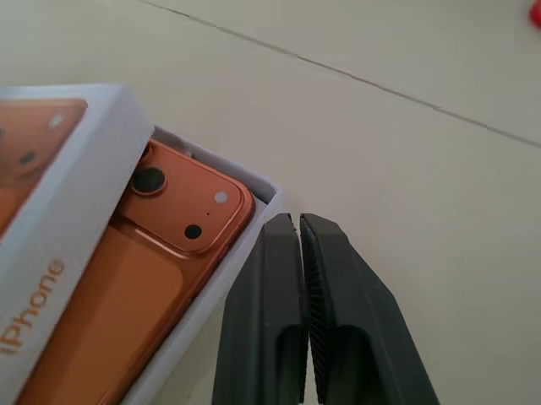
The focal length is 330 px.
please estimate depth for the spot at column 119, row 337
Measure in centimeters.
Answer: ~11.9 cm.
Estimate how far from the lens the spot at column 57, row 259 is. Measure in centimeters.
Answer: ~11.6 cm.
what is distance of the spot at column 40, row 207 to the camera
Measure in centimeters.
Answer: ~11.3 cm.
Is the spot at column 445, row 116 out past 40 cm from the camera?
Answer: No.
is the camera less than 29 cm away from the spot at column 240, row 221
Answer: Yes.
